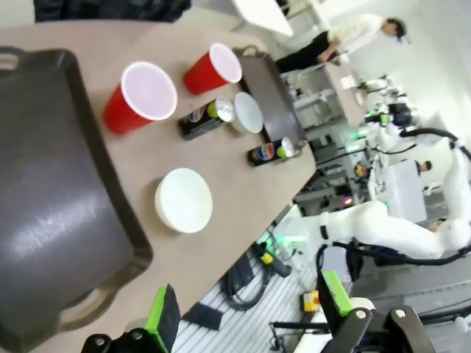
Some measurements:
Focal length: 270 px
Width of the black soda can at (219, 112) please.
4.8 centimetres

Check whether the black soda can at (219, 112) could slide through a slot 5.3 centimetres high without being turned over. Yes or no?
no

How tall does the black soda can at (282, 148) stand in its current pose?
11.5 centimetres

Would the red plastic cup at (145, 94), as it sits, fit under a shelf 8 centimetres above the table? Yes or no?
no

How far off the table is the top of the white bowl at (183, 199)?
5.1 centimetres

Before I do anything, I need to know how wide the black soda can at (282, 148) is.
4.8 centimetres

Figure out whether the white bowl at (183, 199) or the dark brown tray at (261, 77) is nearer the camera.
the white bowl

